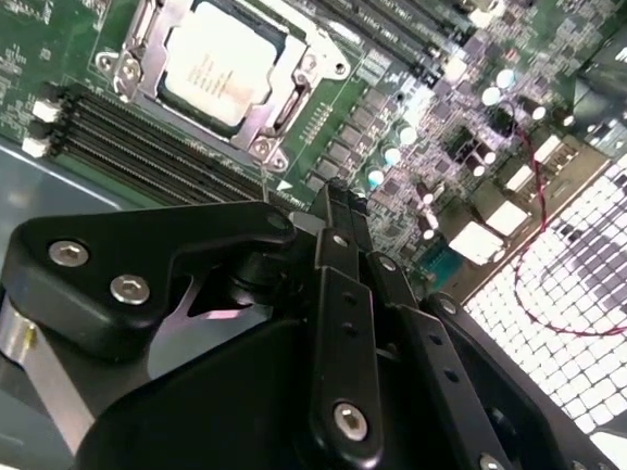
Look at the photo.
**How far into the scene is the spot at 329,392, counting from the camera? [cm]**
7 cm

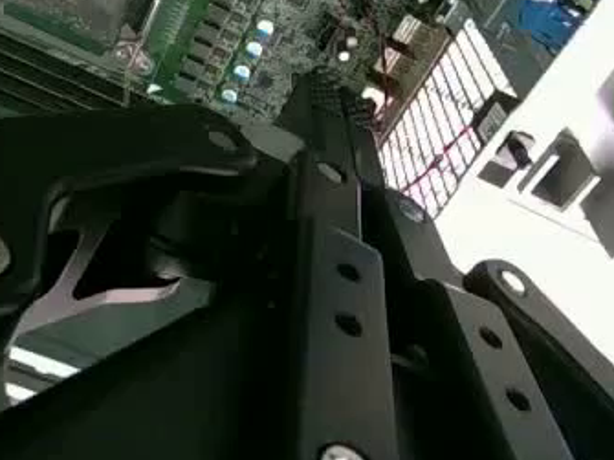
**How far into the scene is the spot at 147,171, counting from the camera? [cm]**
10 cm

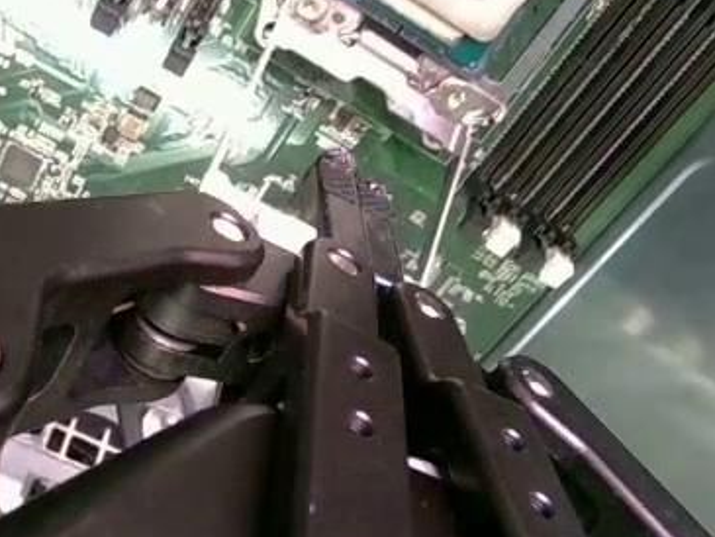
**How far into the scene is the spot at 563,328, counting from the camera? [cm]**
25 cm

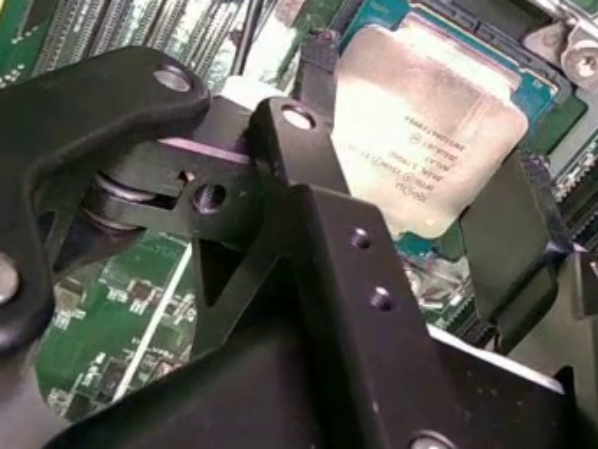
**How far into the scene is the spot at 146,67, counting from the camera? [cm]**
11 cm

